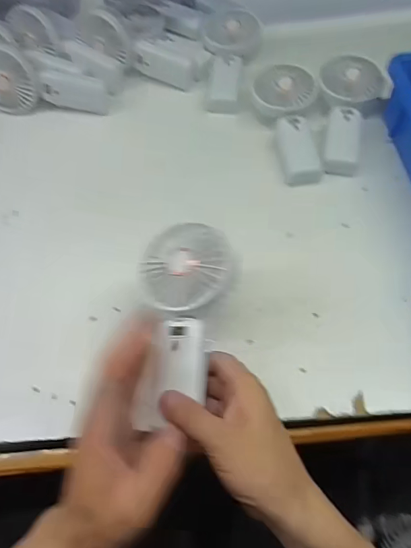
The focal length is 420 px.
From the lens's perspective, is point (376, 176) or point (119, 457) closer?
point (119, 457)

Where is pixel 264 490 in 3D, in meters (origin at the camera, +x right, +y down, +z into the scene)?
(0.039, 0.143, 0.270)

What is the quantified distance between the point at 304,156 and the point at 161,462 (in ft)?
1.39

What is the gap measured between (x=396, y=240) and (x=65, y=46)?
54.9 cm

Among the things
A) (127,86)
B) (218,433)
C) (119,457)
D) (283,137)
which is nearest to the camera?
(119,457)

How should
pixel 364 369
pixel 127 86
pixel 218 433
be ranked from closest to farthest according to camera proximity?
pixel 218 433 < pixel 364 369 < pixel 127 86

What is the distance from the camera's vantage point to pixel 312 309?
45.5cm

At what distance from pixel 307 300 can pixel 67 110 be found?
1.538 feet

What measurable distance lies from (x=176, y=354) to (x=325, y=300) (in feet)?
0.63

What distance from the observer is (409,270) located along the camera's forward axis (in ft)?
1.56

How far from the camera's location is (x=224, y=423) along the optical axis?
306mm

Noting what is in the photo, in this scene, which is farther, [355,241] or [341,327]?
[355,241]

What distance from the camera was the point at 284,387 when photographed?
0.41 meters

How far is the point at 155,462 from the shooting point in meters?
0.27

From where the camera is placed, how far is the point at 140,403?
342 mm

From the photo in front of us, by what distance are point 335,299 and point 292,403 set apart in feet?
0.41

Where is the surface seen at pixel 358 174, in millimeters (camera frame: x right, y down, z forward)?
(190, -122, 532)

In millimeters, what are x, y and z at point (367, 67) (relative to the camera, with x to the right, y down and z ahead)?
(221, -282, 594)

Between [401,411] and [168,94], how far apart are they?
53.6 cm

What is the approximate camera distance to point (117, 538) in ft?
0.82

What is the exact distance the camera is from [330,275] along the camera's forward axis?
0.47 metres

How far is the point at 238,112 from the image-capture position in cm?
64.0
